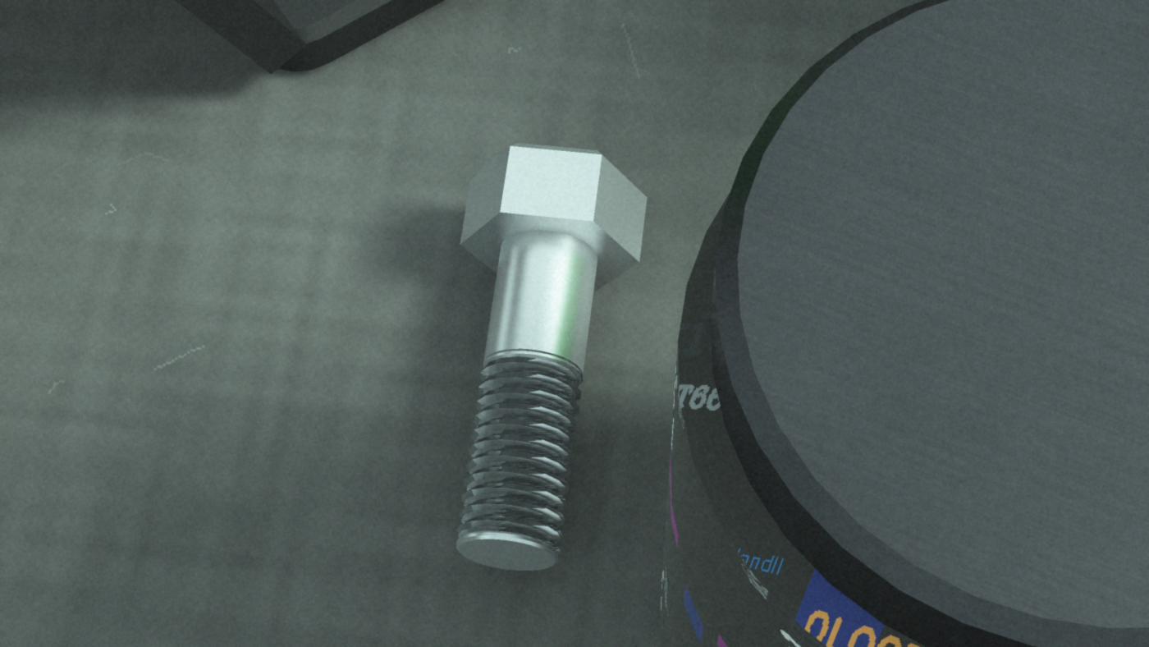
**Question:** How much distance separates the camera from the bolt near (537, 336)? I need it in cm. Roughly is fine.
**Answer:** 29 cm from the camera.

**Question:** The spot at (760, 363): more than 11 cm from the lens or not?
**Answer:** Yes

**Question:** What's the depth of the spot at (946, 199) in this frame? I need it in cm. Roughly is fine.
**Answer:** 18 cm.

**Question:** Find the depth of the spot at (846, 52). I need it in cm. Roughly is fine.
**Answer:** That's 19 cm.

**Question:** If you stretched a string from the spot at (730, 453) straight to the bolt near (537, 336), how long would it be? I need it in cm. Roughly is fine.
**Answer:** About 10 cm.

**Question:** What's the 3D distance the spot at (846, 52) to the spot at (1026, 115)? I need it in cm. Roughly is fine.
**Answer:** Somewhere around 2 cm.

